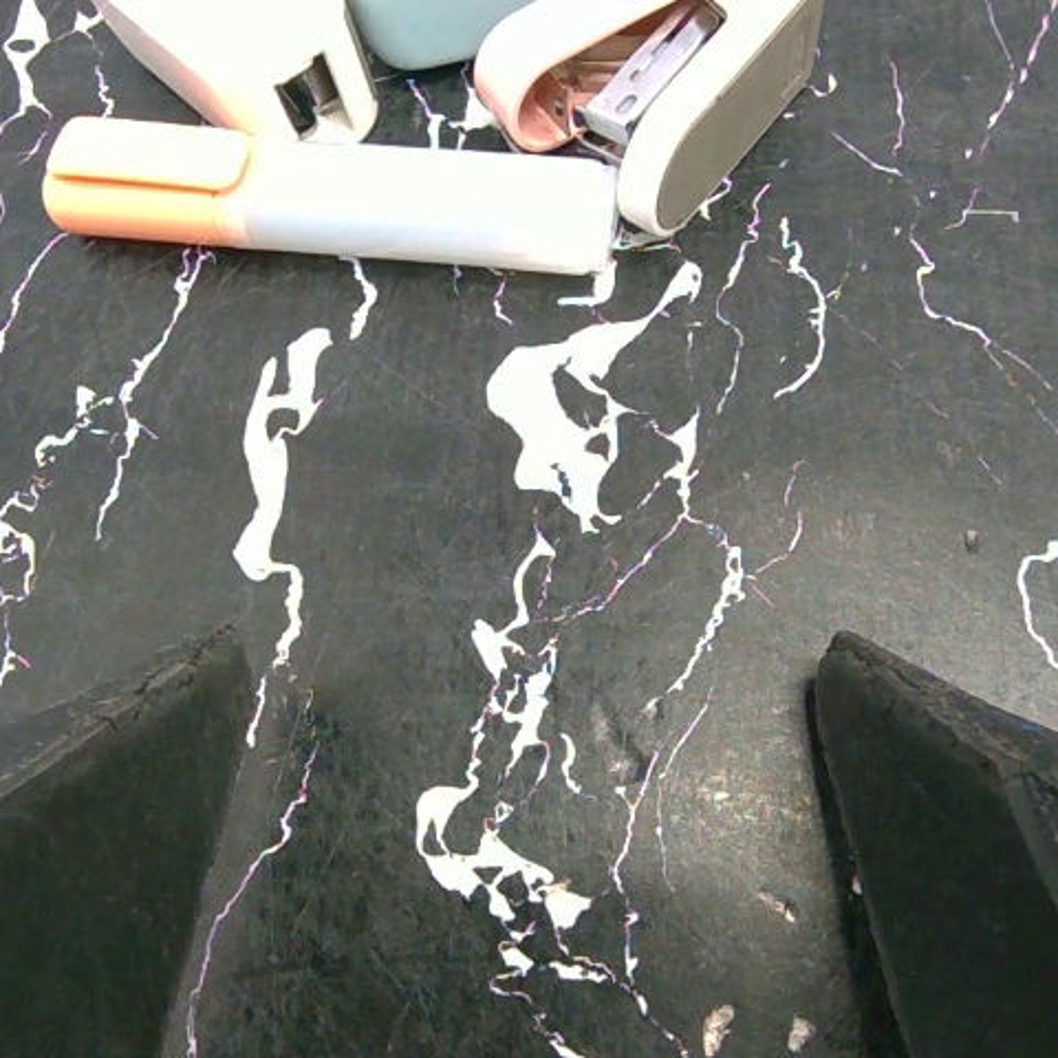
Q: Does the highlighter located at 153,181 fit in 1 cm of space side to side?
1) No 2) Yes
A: 1
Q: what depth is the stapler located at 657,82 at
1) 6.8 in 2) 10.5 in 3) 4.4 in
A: 1
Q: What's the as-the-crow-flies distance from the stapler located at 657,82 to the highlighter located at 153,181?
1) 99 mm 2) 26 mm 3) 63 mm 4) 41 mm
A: 1
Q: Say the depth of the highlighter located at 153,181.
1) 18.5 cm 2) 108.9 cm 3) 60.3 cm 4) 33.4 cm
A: 1
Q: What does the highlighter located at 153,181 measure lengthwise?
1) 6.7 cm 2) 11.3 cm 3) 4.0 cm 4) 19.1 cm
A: 2
